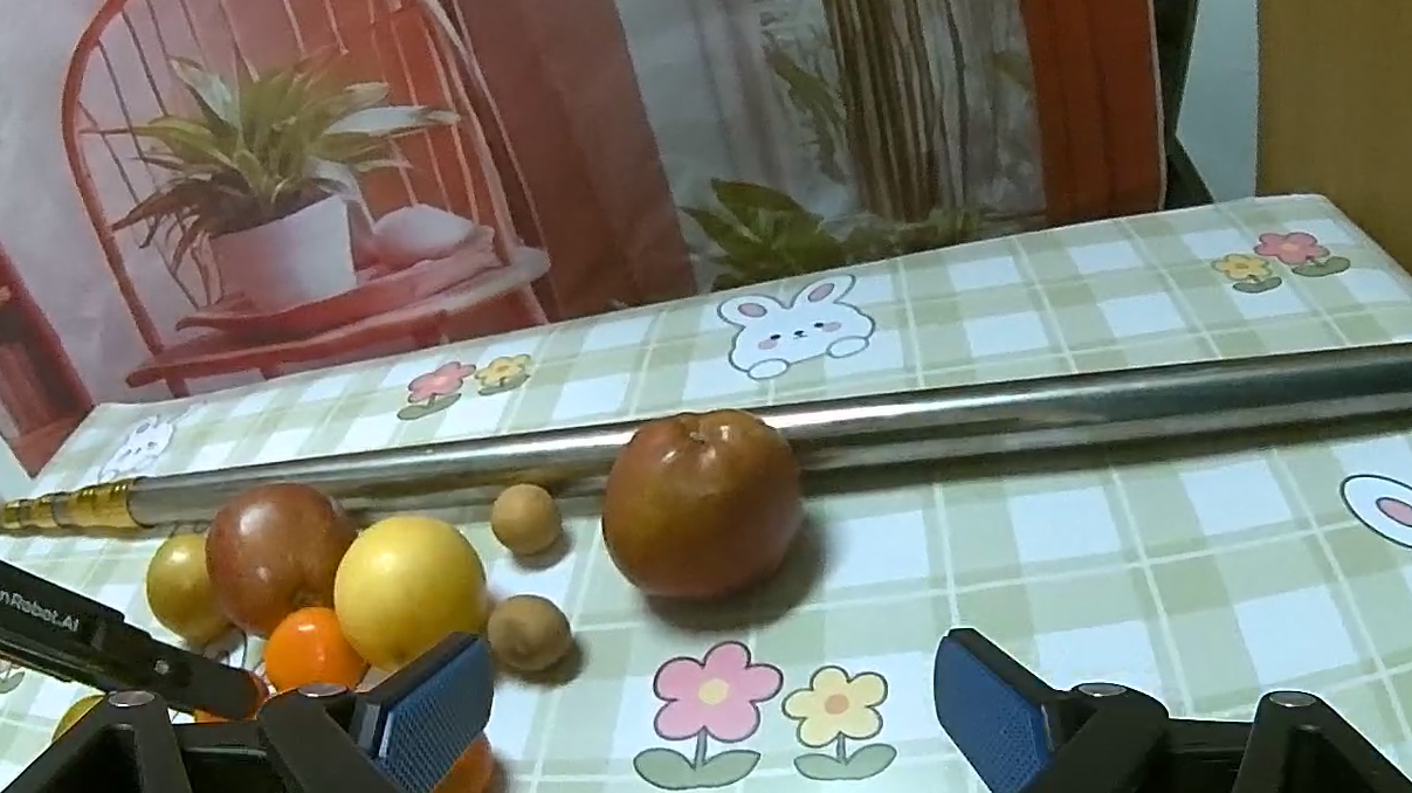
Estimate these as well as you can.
Any idea how wide the red apple near column 704, row 510 is (inches)?
Answer: 2.6 in
What is the depth value of the small orange near column 308, row 647 (inches)?
Answer: 11.5 in
